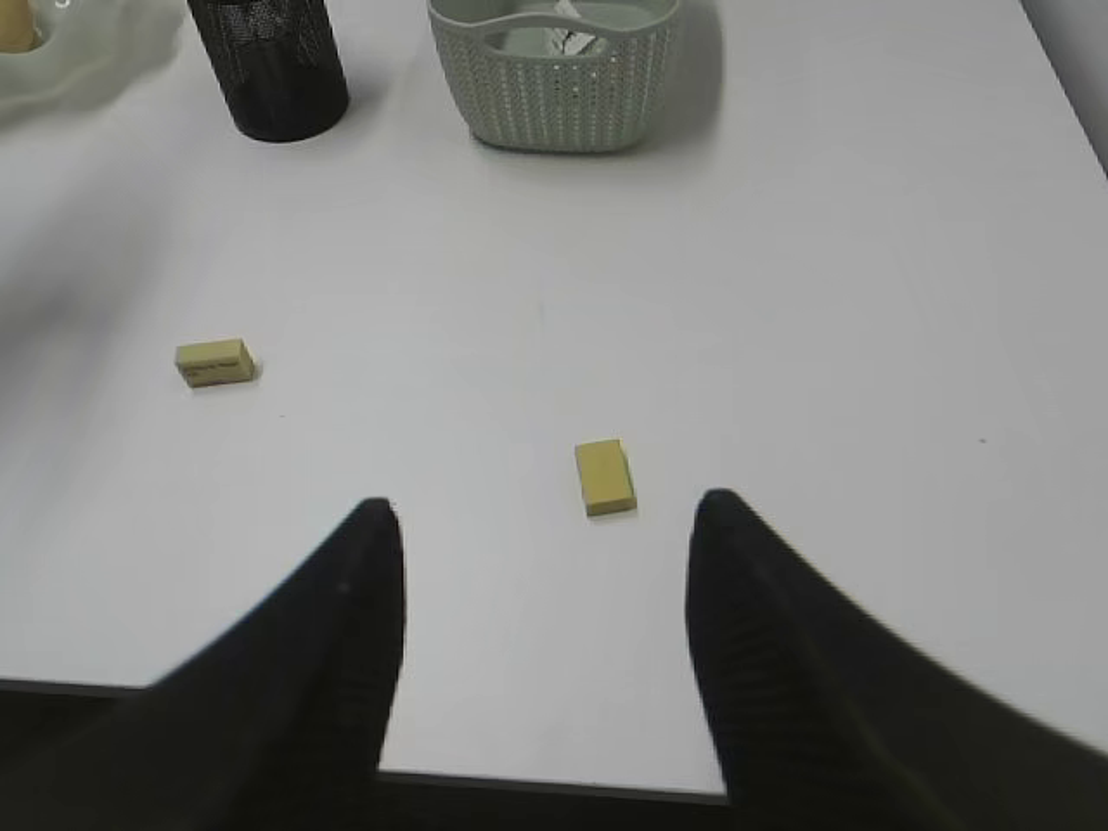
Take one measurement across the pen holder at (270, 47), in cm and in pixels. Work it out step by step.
Real span ≈ 7.4 cm
Edges: (218, 77), (335, 45)
Span in pixels = √((335 − 218)² + (77 − 45)²) = 121 px
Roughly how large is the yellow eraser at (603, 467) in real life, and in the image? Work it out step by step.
Real span ≈ 3.2 cm
Edges: (599, 441), (611, 511)
Span in pixels = √((611 − 599)² + (511 − 441)²) = 71 px
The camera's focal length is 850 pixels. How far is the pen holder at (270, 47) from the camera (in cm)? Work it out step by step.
Distance from the camera = focal length × real span / span in pixels = 850 × 7.4 / 121 = 52.0 cm
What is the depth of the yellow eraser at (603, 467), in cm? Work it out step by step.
Distance from the camera = focal length × real span / span in pixels = 850 × 3.2 / 71 = 38.3 cm
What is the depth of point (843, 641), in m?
0.082
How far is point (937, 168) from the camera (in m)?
0.500
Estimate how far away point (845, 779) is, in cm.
6.6
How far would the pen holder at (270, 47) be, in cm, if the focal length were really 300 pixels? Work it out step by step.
Distance from the camera = focal length × real span / span in pixels = 300 × 7.4 / 121 = 18.3 cm
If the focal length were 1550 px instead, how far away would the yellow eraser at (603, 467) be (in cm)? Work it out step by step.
Distance from the camera = focal length × real span / span in pixels = 1550 × 3.2 / 71 = 69.9 cm
